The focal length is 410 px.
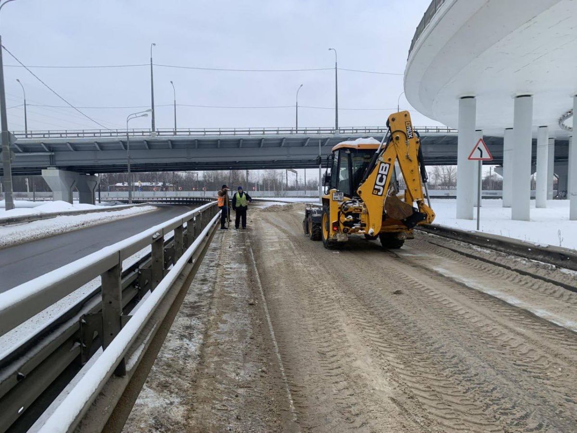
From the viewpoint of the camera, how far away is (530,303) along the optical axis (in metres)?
5.78

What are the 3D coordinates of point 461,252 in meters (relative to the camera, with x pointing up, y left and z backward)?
(-0.88, -4.23, -10.02)

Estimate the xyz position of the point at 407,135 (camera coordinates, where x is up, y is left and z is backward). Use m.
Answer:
(1.91, -2.83, -9.70)

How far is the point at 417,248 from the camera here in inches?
447

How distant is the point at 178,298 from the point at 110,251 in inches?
109

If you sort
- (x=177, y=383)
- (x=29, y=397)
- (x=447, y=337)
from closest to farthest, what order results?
(x=29, y=397)
(x=177, y=383)
(x=447, y=337)

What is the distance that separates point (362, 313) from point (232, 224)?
45.8 feet

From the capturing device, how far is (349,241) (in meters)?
12.5

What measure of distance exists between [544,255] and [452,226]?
22.4ft

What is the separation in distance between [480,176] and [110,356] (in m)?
12.6

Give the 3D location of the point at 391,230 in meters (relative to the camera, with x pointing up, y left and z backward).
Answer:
(-0.35, -2.63, -10.46)

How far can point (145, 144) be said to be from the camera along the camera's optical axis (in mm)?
40281

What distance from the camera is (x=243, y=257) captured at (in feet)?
32.4

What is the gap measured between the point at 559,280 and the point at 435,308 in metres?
2.93

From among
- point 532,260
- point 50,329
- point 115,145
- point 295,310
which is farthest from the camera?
point 115,145

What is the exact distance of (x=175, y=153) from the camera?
135 feet

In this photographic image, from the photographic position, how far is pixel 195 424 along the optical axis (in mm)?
2852

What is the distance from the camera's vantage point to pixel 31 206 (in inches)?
1679

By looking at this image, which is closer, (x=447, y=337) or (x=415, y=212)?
(x=447, y=337)

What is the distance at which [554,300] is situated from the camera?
5.92 m

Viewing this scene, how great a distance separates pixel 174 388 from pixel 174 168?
4610cm

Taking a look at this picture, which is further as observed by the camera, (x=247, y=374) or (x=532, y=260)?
(x=532, y=260)

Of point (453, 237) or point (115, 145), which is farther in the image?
point (115, 145)
